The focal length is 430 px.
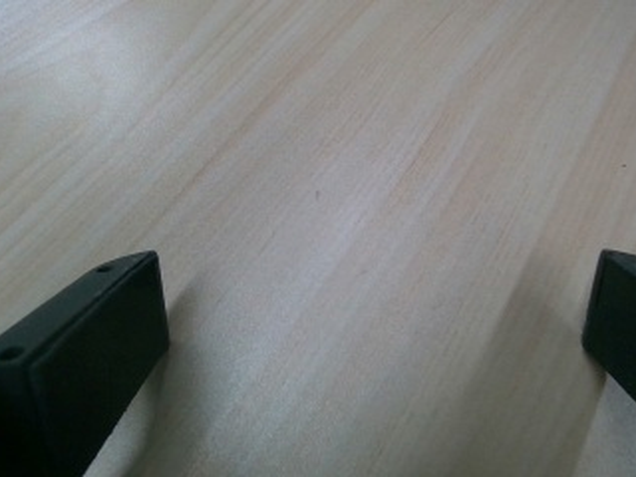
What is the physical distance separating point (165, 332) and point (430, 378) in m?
0.06

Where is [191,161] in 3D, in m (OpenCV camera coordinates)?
(-0.035, -0.021, 0.122)

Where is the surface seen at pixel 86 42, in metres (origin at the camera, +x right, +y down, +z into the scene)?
(-0.077, -0.065, 0.146)

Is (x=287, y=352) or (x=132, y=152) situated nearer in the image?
(x=287, y=352)

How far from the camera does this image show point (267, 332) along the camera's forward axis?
0.326 feet

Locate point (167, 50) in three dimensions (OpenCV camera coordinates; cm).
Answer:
(-4.9, -6.2, 14.4)

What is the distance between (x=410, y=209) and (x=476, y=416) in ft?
0.17

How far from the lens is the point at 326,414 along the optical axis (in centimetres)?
9.1

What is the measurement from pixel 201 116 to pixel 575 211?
0.11 meters

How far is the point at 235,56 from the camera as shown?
0.14 m

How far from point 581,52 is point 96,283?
0.516 feet

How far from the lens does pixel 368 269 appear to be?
4.17 inches

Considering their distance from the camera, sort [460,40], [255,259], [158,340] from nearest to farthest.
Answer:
[158,340] → [255,259] → [460,40]

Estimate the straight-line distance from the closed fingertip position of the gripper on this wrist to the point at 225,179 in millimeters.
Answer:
46

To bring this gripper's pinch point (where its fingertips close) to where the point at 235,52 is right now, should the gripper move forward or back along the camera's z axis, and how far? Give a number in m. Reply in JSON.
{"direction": "forward", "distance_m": 0.029}

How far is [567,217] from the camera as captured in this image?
4.36 inches

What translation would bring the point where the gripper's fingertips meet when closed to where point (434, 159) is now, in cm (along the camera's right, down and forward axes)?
(2.0, -3.0, 0.8)

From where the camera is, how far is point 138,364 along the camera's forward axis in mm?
78

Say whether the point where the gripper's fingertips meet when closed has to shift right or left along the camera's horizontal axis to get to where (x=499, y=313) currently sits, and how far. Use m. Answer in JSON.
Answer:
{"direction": "right", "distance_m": 0.029}

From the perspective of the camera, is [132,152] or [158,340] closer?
[158,340]

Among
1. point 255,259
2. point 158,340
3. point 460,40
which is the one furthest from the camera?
point 460,40

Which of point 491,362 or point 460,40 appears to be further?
point 460,40

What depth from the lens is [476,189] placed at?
116mm

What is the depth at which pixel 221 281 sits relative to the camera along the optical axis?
10.6 centimetres

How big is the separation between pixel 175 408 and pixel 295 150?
7.3 centimetres

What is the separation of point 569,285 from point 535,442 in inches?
1.49

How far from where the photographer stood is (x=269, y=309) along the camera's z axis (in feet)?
0.34
